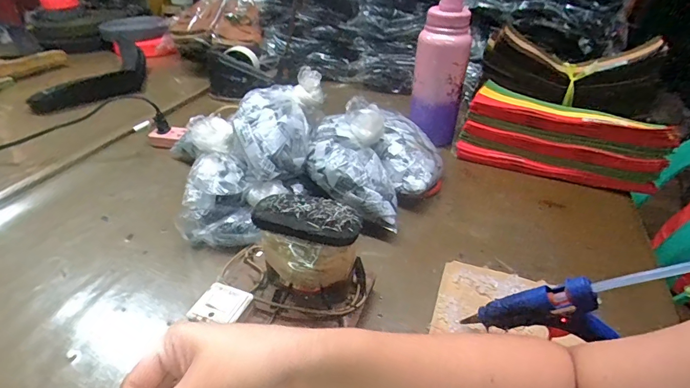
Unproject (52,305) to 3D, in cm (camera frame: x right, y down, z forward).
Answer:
(-32.3, 12.3, 44.0)

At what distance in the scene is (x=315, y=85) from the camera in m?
0.613

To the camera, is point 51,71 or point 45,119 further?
point 51,71

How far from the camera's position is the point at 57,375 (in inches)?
14.62

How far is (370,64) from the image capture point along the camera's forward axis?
983 millimetres

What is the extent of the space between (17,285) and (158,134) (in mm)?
354

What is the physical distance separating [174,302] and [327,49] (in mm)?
788

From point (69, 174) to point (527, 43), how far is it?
0.833 m

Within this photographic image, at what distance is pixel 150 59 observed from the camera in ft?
3.528

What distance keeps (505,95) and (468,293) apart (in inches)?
16.17

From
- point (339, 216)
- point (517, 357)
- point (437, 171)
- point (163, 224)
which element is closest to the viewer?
point (517, 357)

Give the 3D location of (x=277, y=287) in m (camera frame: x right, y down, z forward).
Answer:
(-0.072, 0.099, 0.424)

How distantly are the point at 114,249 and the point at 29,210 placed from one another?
0.579 feet

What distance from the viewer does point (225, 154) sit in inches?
22.77

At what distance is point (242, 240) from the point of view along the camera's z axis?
0.500 metres

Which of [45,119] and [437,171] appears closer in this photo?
[437,171]

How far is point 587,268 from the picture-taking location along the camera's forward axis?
0.512 meters

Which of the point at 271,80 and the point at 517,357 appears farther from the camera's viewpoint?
the point at 271,80

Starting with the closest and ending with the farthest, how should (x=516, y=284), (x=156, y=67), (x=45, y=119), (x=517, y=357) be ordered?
1. (x=517, y=357)
2. (x=516, y=284)
3. (x=45, y=119)
4. (x=156, y=67)

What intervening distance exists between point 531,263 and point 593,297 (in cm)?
16.6

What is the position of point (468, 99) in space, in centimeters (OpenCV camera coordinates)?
(28.2, -21.6, 91.0)

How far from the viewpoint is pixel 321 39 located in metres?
1.027

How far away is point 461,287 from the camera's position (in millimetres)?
459
